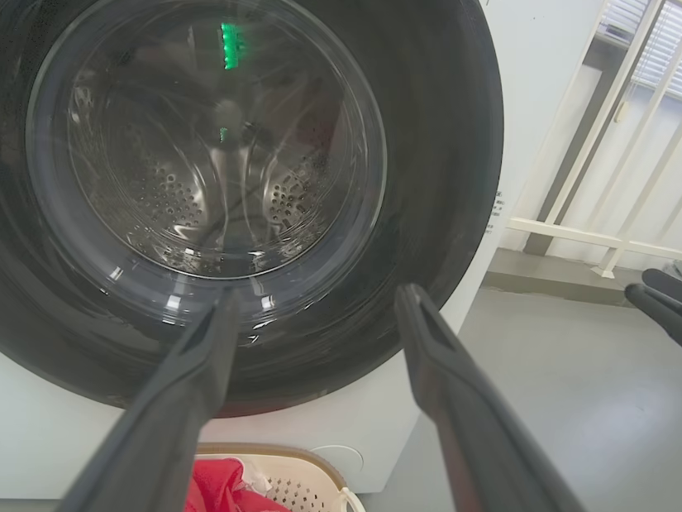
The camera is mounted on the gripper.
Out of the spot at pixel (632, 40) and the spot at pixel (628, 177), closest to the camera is the spot at pixel (632, 40).
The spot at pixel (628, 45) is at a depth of 143 cm.
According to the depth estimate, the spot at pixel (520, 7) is 35 cm from the camera.
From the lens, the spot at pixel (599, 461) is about 95 cm away.
